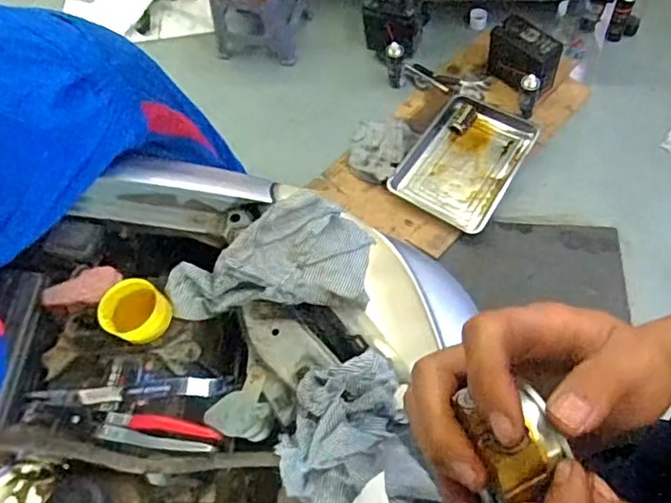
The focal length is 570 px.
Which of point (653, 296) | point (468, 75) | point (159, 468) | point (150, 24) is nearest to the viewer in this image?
point (159, 468)

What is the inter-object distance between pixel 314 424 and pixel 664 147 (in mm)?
1770

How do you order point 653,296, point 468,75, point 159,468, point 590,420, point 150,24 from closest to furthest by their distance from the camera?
1. point 590,420
2. point 159,468
3. point 653,296
4. point 468,75
5. point 150,24

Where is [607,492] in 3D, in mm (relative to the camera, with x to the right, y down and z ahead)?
(111, 98, 225)

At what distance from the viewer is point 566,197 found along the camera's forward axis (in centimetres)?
179.5

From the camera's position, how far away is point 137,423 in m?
0.74

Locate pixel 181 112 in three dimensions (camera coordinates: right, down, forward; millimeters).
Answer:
(-236, -223, 960)

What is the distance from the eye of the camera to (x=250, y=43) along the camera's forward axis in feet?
7.26

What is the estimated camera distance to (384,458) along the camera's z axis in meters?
0.69

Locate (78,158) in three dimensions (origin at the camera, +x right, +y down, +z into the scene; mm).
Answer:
(-322, -124, 811)

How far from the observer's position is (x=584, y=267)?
167.4cm

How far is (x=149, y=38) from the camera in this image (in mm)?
2331

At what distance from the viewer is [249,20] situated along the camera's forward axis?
84.29 inches

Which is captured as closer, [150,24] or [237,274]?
[237,274]

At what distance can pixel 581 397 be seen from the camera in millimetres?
235

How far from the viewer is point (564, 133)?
191.6cm

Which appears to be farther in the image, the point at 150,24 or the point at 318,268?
the point at 150,24

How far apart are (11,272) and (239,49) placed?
1.60m

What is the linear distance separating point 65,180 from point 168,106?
8.02 inches

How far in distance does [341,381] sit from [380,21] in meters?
1.70

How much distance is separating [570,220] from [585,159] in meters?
0.26

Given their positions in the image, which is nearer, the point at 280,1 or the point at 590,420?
the point at 590,420

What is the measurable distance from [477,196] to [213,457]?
4.319ft
